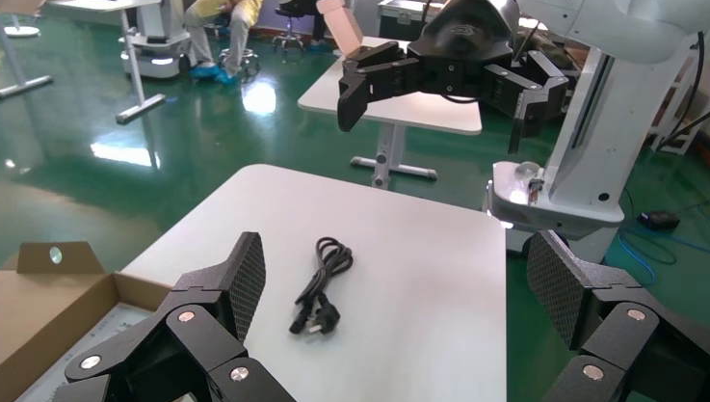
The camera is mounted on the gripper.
1. Need depth of the point at x=446, y=307 from the camera. [m] Return JSON.
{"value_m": 0.64}
2. Report the point-to-point distance between the point at x=133, y=112 and the point at x=426, y=184. [m] Return JSON.
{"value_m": 2.11}
3. Camera-to-point at x=133, y=112 range? [m] Return JSON.
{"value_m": 3.01}
4. Say which is more distant from the camera: the point at x=426, y=184 or the point at x=120, y=315. Return JSON.
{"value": "point at x=426, y=184"}
5. Could you estimate how far the point at x=707, y=129 is from the camera? [m] Return JSON.
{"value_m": 3.49}
6. How far off is the point at x=529, y=179 from whoever took this picture? [m] Return JSON.
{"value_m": 2.04}
7. i need the depth for the point at x=139, y=150
[m] Return JSON.
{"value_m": 2.65}
